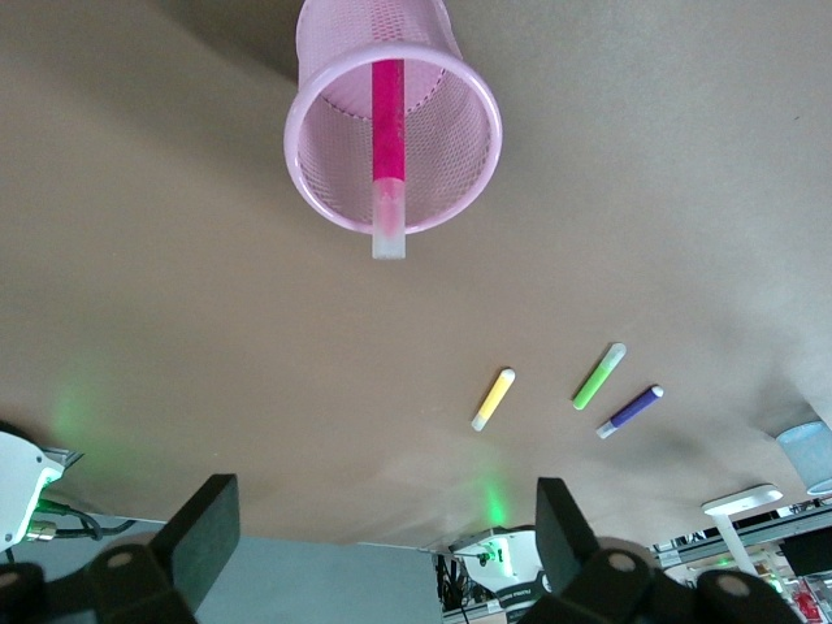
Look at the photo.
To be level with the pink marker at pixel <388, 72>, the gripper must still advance 7.5 cm.
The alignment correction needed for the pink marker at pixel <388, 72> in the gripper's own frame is 0.4 cm to the left and 16.6 cm up.
